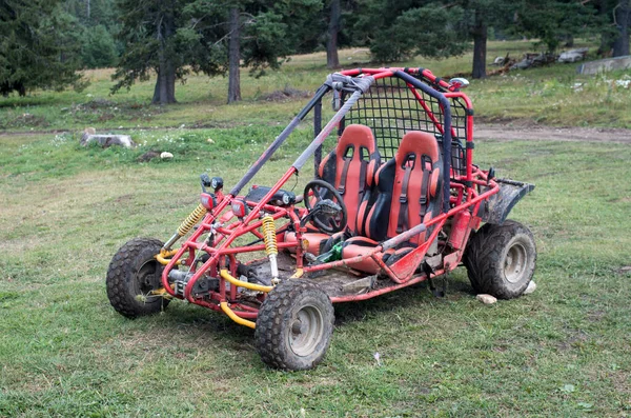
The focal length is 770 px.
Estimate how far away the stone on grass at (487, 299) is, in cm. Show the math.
Endpoints: (475, 296), (497, 302)
True span: about 20.7 cm
Apparent span = sqrt((497 - 475)^2 + (302 - 296)^2) = 23 px
Depth = focal length * true span / apparent span = 770 * 20.7 / 23 = 693.0 cm
